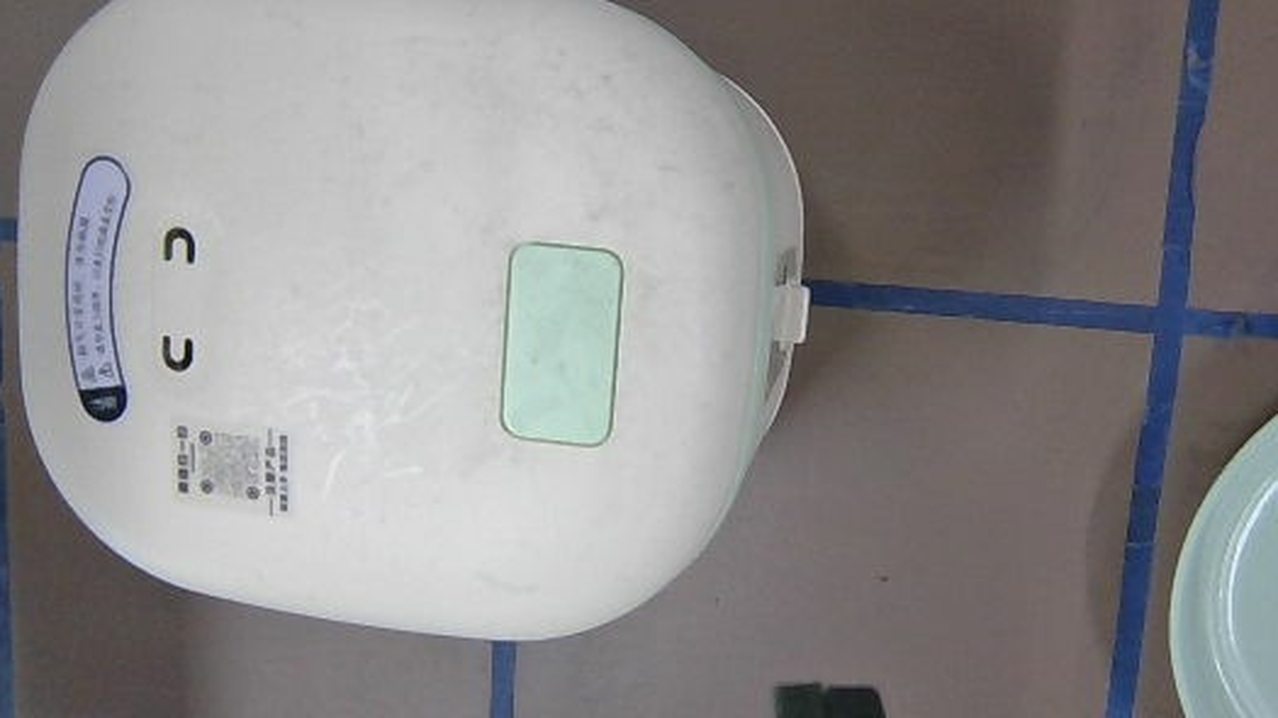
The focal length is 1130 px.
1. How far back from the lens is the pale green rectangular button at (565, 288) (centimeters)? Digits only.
25.0
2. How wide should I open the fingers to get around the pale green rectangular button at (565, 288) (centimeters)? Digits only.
2.5
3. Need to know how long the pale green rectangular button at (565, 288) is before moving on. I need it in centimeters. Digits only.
4.4
